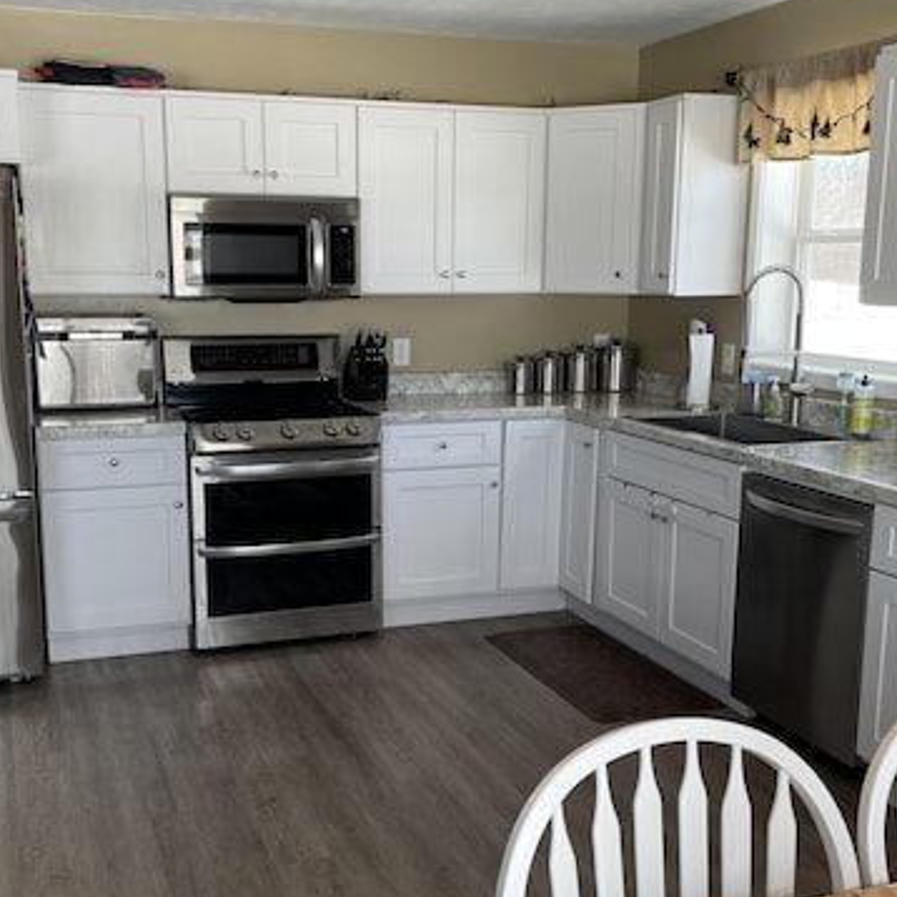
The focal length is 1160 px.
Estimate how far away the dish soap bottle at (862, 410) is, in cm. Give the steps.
Endpoints: (862, 374), (860, 439)
Physical size ≈ 22.5 cm
Size in pixels = sqrt((862 - 860)^2 + (439 - 374)^2) = 65 px
Depth = focal length * physical size / size in pixels = 1160 * 22.5 / 65 = 401.5 cm
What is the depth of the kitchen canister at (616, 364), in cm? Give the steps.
Endpoints: (617, 340), (617, 394)
Physical size ≈ 25.6 cm
Size in pixels = 394 - 340 = 54 px
Depth = focal length * physical size / size in pixels = 1160 * 25.6 / 54 = 549.9 cm
